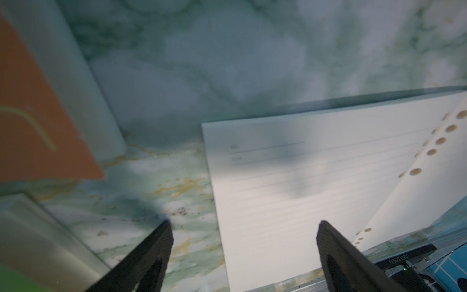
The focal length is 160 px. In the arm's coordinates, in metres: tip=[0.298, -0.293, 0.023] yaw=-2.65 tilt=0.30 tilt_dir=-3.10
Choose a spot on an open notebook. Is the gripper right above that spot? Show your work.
Open notebook: pixel (316, 177)
Spot straight below the gripper: (236, 214)
Offset right in the image ≈ 0.052 m
Offset up in the image ≈ 0.019 m
Image right, in the arm's axes = (cos(yaw), sin(yaw)) = (cos(-2.65), sin(-2.65)) = (-0.882, -0.472)
Image up, in the arm's axes = (-sin(yaw), cos(yaw)) = (0.472, -0.882)
Move = offset right × image right + offset up × image up = 0.052 × (-0.882, -0.472) + 0.019 × (0.472, -0.882) = (-0.037, -0.041) m
Target = tip + move = (0.298, -0.293) + (-0.037, -0.041) = (0.261, -0.334) m
Distance to move = √((-0.037)² + (-0.041)²) = 0.055 m
Lined up (within 0.02 m)? 0.055 ≥ 0.02, so no
